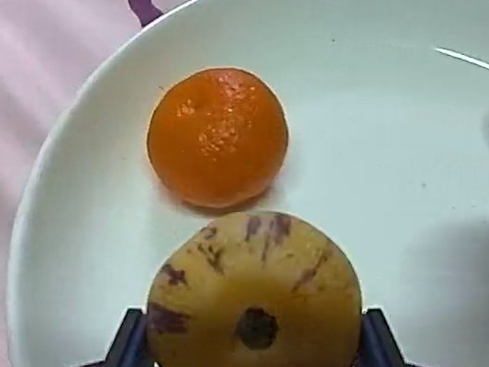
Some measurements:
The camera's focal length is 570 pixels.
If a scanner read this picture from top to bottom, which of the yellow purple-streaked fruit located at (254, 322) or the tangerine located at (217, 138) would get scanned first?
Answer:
The tangerine
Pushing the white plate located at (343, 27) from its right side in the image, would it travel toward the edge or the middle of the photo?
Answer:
The middle
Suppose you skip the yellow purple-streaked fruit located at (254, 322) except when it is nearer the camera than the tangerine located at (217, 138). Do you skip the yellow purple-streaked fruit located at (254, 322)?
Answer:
No
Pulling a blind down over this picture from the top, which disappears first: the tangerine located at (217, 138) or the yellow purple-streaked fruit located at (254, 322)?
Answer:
The tangerine
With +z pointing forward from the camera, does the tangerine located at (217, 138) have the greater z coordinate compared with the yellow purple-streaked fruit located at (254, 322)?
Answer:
Yes
